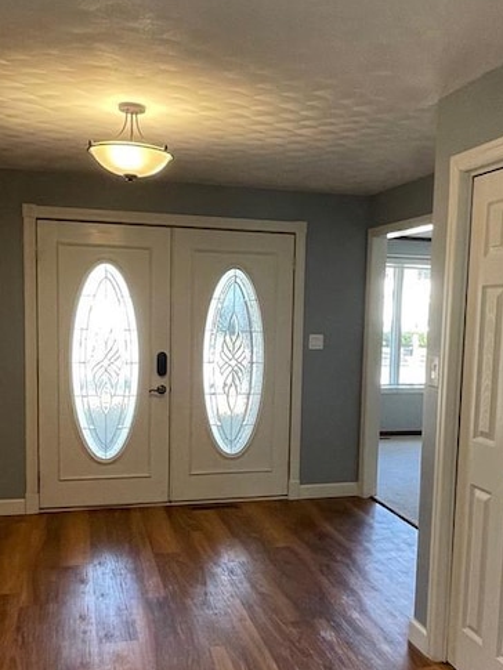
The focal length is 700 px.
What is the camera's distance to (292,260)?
5381mm

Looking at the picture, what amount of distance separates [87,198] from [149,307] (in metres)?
0.86

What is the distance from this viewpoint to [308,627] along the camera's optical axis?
3191mm

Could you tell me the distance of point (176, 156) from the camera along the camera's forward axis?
14.1 feet

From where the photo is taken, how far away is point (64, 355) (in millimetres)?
4963

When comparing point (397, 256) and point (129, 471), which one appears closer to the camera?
point (129, 471)

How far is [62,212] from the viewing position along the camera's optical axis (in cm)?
493

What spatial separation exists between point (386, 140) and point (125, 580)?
274 centimetres

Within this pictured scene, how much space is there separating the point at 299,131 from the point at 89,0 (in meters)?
1.60

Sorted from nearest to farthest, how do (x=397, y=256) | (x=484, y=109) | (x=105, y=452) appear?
1. (x=484, y=109)
2. (x=105, y=452)
3. (x=397, y=256)

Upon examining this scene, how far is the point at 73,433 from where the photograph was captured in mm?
5018

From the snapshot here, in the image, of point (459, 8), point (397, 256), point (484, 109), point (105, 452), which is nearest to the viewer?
point (459, 8)

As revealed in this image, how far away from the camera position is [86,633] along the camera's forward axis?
10.2 feet

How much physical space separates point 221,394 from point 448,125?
2926 millimetres

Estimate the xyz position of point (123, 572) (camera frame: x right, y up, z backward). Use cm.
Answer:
(-72, -134, -386)

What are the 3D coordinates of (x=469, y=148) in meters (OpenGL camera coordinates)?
(0.85, 0.73, -2.76)

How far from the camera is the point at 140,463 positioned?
16.9 ft

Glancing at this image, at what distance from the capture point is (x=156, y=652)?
2938 millimetres

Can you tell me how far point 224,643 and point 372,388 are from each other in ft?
9.48

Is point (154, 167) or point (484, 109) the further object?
point (154, 167)

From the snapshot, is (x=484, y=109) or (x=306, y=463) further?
(x=306, y=463)

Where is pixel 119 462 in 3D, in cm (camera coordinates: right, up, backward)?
(-97, -94, -513)

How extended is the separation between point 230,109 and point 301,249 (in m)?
2.21
